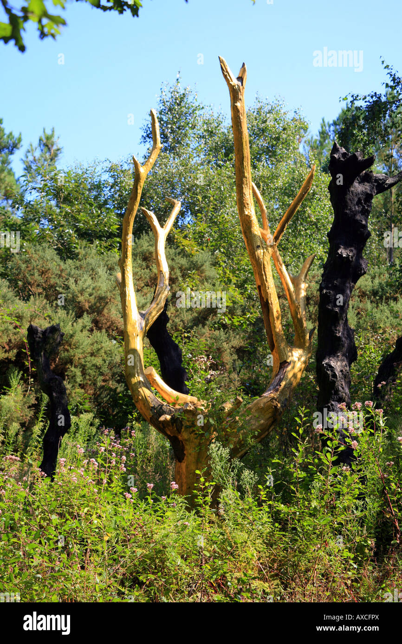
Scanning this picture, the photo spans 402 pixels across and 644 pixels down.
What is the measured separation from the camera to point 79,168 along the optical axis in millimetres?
16484

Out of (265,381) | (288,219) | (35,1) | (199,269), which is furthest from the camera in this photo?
(199,269)

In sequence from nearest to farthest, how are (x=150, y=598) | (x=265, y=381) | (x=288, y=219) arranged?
(x=150, y=598) → (x=288, y=219) → (x=265, y=381)

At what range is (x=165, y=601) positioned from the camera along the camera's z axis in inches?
115

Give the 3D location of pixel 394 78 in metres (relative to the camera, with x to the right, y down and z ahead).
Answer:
(2.76, -3.48, 7.29)

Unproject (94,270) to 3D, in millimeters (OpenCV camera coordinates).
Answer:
(-2255, -1095, 10805)

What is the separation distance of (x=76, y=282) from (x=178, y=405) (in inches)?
235

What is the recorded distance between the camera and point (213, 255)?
1347 centimetres

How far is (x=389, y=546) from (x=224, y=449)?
1.39 meters

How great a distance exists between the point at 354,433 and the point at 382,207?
66.4ft

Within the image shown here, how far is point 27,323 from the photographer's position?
8438 millimetres

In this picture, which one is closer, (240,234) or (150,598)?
(150,598)

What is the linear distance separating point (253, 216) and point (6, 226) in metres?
9.05

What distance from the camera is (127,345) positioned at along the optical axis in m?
5.49

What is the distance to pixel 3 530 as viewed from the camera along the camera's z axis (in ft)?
11.0

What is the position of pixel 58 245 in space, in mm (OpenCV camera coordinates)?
(-3451, -1852, 12383)

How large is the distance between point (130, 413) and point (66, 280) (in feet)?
10.9

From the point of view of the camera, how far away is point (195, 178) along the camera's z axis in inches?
606

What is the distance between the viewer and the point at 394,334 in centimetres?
881

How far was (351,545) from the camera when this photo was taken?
337 centimetres

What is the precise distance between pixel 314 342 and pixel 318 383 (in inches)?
138

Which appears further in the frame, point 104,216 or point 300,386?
point 104,216

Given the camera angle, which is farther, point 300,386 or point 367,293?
point 367,293
